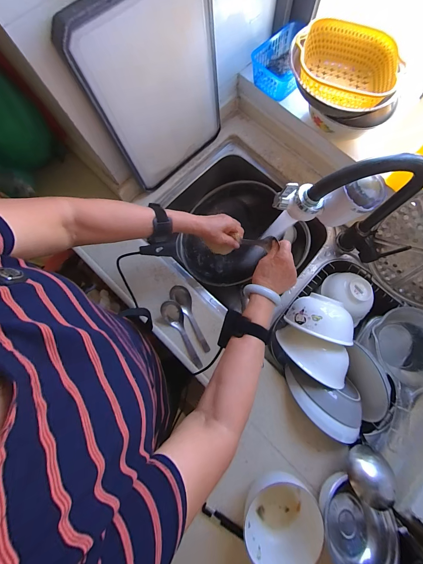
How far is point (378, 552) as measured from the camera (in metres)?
0.447

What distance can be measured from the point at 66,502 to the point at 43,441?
43mm

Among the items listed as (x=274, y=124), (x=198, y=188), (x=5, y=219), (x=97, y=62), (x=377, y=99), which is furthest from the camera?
(x=198, y=188)

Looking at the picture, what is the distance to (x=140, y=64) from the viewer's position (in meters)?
0.403

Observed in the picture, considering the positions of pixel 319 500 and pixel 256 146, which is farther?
pixel 256 146

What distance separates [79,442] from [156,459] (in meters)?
0.093

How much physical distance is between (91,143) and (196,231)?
0.254 m

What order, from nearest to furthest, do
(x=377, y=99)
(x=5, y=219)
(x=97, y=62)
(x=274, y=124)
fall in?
(x=5, y=219) → (x=97, y=62) → (x=377, y=99) → (x=274, y=124)

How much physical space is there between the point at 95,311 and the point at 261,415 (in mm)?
431

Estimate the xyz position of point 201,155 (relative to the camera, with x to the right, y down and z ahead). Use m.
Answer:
(-0.025, -0.351, 0.687)

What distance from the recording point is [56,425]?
224 millimetres

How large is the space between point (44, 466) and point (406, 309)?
0.660 metres

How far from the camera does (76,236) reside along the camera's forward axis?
0.423 meters

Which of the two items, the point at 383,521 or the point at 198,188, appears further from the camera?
the point at 198,188

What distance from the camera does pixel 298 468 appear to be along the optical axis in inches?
21.45

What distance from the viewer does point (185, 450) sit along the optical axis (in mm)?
309

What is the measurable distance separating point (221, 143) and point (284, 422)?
711 mm

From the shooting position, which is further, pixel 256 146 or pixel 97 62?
pixel 256 146

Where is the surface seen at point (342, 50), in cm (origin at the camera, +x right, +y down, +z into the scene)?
(27.9, -49.3, 48.6)

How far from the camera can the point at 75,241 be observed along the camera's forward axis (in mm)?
438

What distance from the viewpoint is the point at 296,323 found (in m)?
0.532

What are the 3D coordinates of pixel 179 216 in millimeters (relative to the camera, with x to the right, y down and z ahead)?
(-59, -129, 498)

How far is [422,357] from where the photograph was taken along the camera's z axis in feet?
1.876
